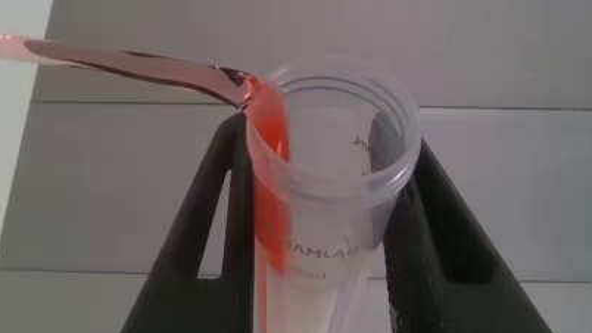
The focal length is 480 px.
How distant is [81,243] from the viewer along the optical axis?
102.7cm

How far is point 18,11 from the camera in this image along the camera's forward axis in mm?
338

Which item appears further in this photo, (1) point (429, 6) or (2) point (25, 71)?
(1) point (429, 6)

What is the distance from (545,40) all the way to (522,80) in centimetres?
10.8

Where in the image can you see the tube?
[321, 220]

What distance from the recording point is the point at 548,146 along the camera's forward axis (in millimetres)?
1138

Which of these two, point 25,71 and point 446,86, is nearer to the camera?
point 25,71

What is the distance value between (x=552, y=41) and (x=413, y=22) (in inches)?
12.97

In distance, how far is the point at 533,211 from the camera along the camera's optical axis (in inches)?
44.88

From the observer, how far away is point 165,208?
105.6cm

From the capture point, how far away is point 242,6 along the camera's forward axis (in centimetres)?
110.8

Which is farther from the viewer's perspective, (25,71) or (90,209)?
(90,209)

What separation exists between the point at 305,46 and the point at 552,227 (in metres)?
0.72

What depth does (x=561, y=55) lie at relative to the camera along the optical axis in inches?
44.50

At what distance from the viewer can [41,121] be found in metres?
1.08

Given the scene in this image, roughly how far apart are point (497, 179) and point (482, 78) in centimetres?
23.6

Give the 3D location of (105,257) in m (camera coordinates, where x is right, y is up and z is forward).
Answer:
(-0.415, -0.196, 1.024)

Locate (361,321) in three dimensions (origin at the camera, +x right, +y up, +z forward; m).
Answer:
(0.123, -0.294, 0.923)
